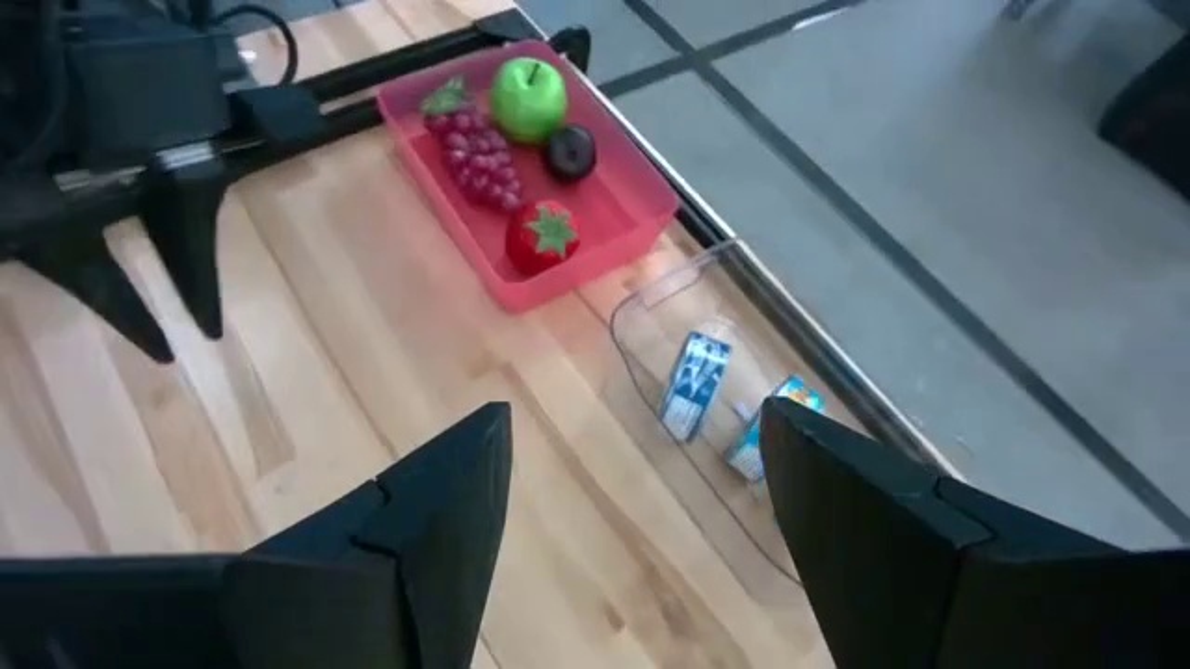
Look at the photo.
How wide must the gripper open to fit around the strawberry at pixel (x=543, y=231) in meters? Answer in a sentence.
It measures about 0.066 metres.
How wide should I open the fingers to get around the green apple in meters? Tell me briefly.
Best guess: 0.074 metres.
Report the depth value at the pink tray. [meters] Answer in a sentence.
It's about 0.611 metres away.
